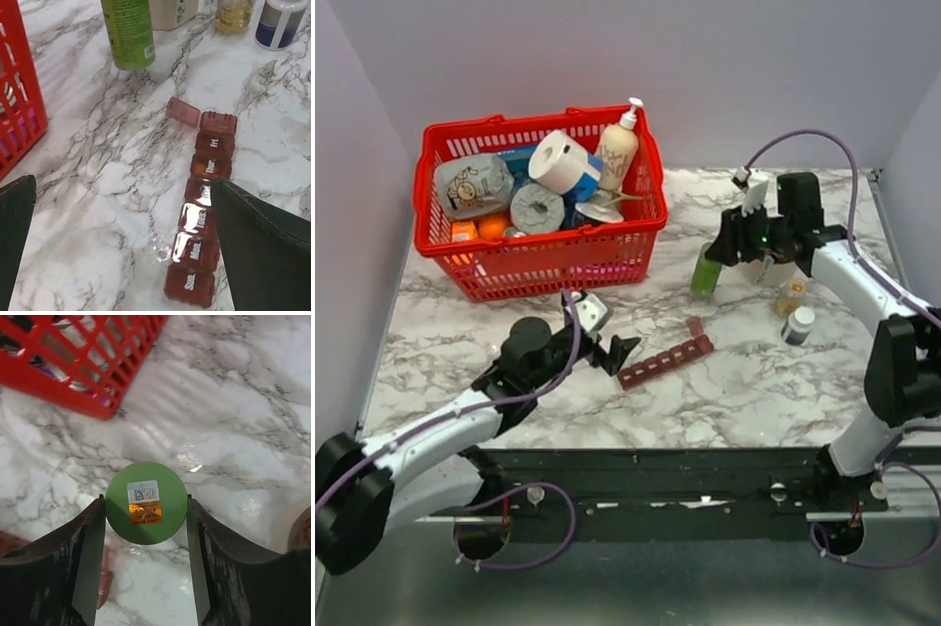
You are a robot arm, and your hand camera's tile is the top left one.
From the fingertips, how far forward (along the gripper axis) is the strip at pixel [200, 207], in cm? About 6.1 cm.
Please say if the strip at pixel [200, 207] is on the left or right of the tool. That's right.
